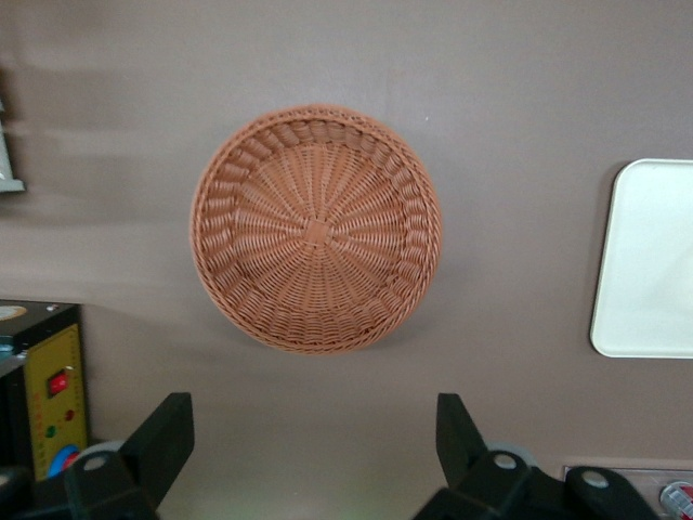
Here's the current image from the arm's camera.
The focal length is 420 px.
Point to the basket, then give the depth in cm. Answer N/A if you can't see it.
x=316, y=228, 53.1 cm
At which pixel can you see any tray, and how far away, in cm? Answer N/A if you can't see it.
x=649, y=260, 55.1 cm
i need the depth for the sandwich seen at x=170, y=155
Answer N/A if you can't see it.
N/A
